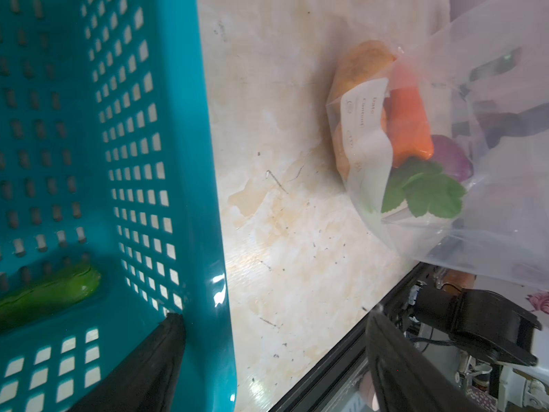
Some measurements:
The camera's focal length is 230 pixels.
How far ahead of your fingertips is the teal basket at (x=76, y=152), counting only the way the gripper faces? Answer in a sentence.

The along-axis distance from the fingertips to the teal basket at (x=76, y=152) works out to 8.2 cm.

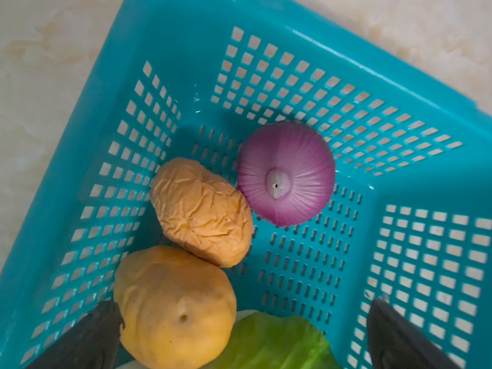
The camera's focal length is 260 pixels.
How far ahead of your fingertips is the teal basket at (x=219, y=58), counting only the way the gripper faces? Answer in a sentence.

The along-axis distance from the fingertips to the teal basket at (x=219, y=58) works out to 12.0 cm.

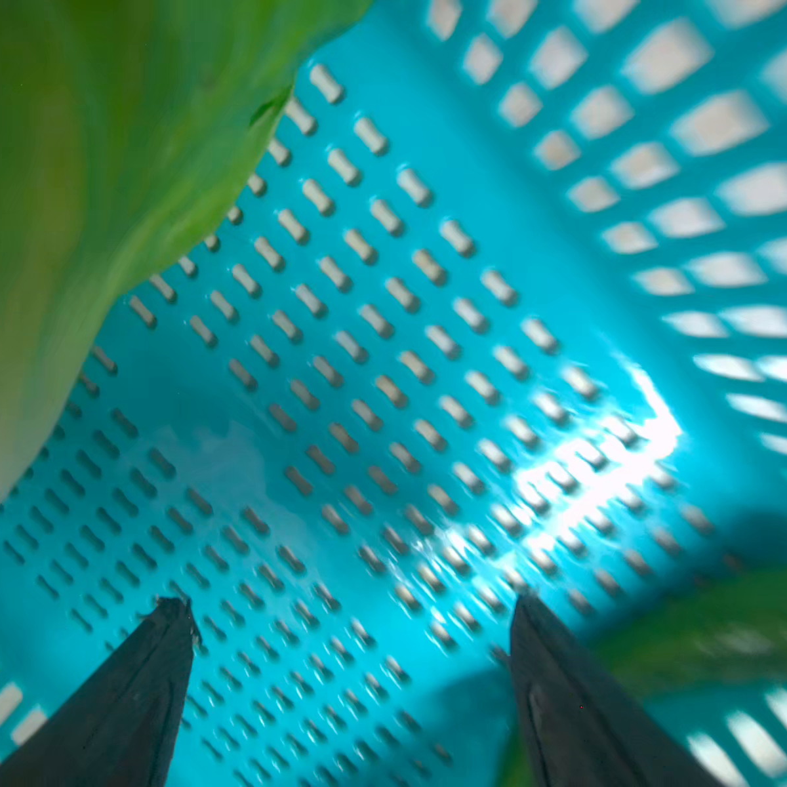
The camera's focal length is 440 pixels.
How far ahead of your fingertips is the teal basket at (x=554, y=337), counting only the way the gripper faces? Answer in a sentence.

The along-axis distance from the fingertips to the teal basket at (x=554, y=337) works out to 3.9 cm.

